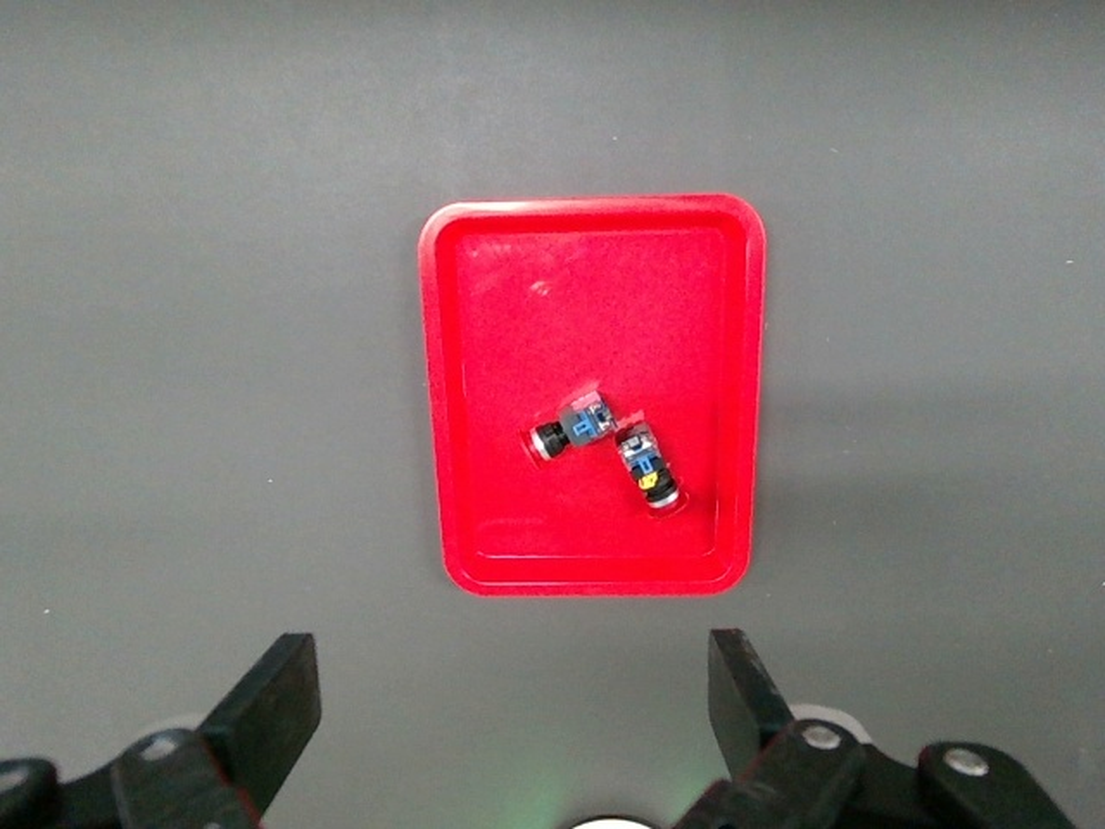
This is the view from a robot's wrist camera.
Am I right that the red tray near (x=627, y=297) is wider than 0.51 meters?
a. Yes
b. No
b
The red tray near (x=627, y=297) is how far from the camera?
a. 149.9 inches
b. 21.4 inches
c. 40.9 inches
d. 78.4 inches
b
